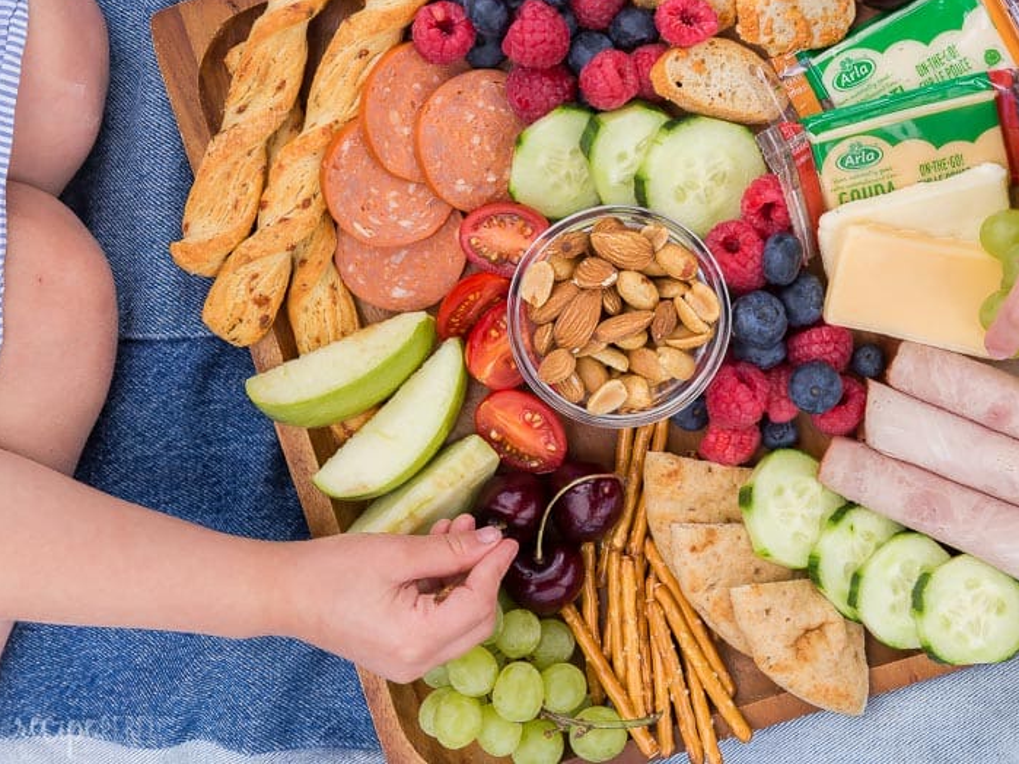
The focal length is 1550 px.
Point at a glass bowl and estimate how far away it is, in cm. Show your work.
Location: (592, 279)
Opposite edges: (531, 247), (706, 387)
Span in the image = √((706 − 531)² + (387 − 247)²) = 224 px
Actual span ≈ 8.6 cm
Distance = focal length × actual span / span in the image = 1550 × 8.6 / 224 = 59.5 cm
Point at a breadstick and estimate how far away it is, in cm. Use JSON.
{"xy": [302, 166], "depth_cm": 60.9}
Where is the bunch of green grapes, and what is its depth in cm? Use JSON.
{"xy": [1013, 260], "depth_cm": 54.5}
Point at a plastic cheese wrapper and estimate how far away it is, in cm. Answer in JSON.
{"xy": [932, 40], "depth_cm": 59.9}
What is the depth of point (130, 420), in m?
0.669
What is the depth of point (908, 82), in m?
0.603
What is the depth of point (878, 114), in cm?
58.9
